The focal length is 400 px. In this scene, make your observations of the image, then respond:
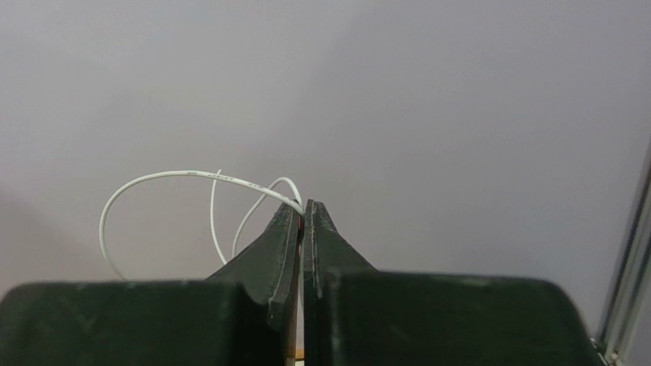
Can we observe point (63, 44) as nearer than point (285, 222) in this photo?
No

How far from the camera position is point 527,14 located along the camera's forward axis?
429mm

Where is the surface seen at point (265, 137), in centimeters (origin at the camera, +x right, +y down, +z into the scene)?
(-7.7, -5.9, 50.6)

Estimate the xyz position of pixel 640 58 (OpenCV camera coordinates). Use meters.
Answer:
(0.350, -0.139, 0.454)

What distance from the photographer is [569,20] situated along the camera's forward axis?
0.432 metres

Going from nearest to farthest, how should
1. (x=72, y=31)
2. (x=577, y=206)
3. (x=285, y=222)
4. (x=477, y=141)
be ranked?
(x=285, y=222) → (x=72, y=31) → (x=477, y=141) → (x=577, y=206)

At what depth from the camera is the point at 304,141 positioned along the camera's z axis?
0.510m

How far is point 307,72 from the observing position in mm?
462

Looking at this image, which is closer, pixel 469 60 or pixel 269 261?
pixel 269 261

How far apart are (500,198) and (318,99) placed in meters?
0.288

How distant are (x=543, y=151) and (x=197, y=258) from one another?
1.681 ft

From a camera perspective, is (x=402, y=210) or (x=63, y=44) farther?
(x=402, y=210)

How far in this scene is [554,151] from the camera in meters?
0.519

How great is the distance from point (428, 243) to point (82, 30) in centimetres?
53.4

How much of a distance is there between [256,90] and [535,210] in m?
0.415

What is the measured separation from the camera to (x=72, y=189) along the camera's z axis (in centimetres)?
54.8

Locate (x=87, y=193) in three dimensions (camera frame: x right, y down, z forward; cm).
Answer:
(-34.6, 1.5, 55.2)

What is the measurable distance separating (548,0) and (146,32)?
17.30 inches

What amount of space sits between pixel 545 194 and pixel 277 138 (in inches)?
14.56

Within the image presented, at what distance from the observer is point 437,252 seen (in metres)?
0.611

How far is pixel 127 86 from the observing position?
1.523 ft

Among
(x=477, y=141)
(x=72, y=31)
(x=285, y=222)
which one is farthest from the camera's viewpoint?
(x=477, y=141)

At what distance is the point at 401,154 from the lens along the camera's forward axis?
521 mm
